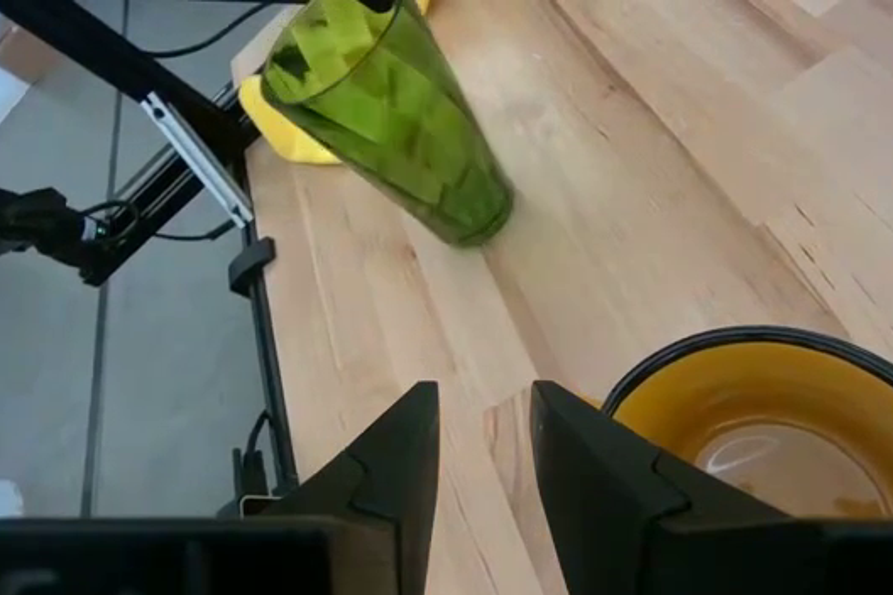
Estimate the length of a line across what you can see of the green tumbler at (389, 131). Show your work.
Actual span: about 7.6 cm
Edges: (359, 170), (445, 61)
Span in pixels = sqrt((445 - 359)^2 + (170 - 61)^2) = 139 px
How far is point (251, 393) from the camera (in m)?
0.469
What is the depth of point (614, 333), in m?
0.307
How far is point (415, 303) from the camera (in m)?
0.395
